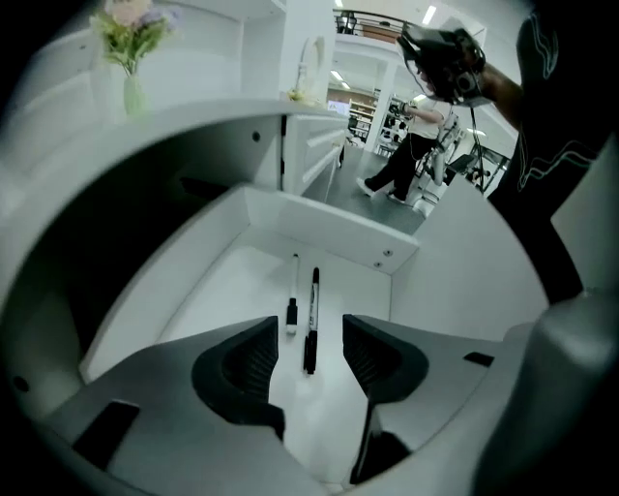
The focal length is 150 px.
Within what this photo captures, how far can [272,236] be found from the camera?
25.4 centimetres

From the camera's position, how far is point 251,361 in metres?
0.060

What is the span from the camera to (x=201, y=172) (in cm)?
27.0

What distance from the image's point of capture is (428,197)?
2.101m

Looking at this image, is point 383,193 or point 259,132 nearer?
point 259,132

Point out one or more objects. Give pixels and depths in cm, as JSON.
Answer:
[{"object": "black marker", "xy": [312, 325], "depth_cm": 17.5}, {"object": "black cap", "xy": [292, 316], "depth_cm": 17.2}]

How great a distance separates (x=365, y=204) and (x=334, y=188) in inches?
17.53

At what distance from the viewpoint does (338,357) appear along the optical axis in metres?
0.157

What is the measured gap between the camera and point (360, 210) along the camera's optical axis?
1.527 m

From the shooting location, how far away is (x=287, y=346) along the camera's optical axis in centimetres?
16.0

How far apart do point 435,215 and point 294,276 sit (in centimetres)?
22.0

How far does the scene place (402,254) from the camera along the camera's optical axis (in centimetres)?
19.9

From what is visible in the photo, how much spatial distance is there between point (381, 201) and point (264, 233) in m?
1.905

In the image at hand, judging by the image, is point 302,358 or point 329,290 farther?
point 329,290

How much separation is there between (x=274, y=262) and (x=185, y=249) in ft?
0.417

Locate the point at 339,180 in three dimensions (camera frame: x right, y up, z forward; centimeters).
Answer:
(44.3, 93.6, 193.4)

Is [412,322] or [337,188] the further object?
[337,188]

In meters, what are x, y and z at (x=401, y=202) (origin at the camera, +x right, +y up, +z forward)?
(1.324, 0.624, 1.822)
